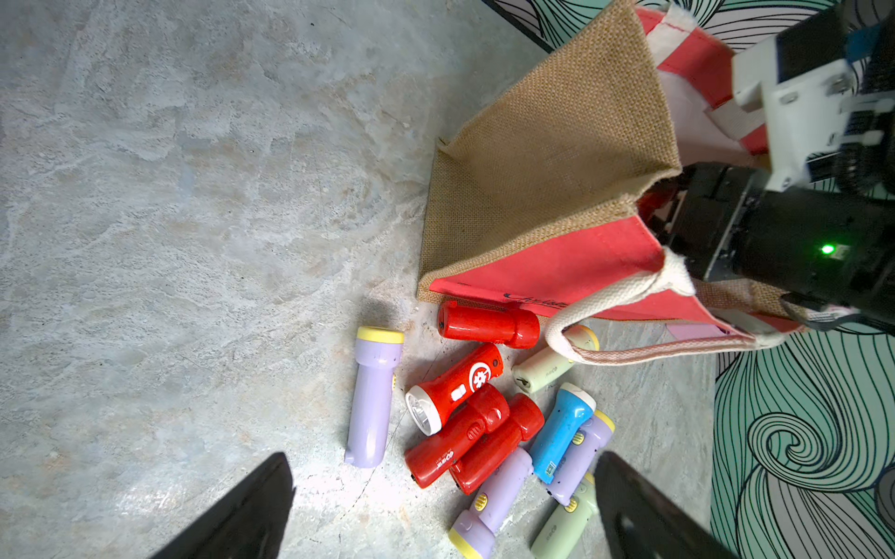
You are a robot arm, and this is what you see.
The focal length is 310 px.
how far ahead along the gripper direction is the red flashlight at pixel (483, 414)
Reply in plain English. -> Still 0.180 meters.
State whether the red flashlight at pixel (483, 414) appears left or right of the gripper. Reply in plain English. -> Easy: right.
Check whether the lilac plastic flashlight at pixel (377, 350) sits less than 0.4 meters away from the jaw tips. -> Yes
